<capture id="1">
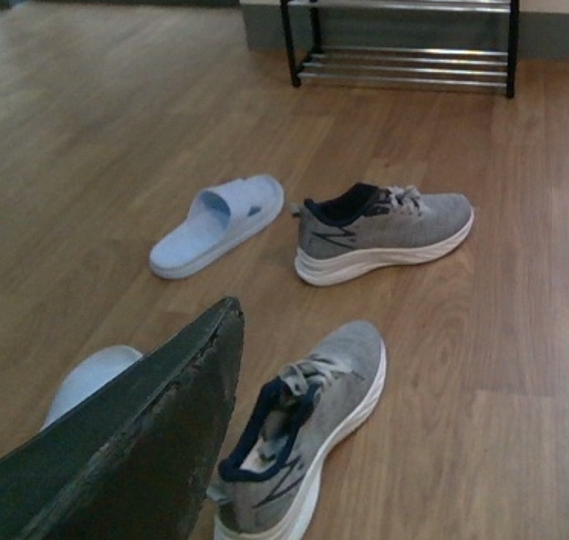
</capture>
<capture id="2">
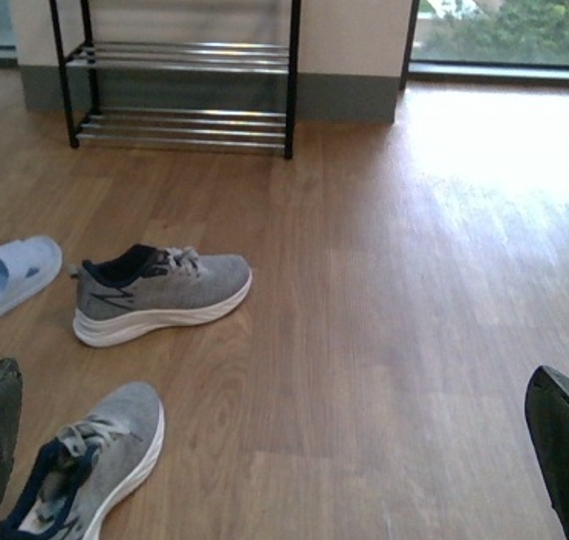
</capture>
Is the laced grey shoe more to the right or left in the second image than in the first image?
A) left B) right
A) left
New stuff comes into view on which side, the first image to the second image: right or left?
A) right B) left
A) right
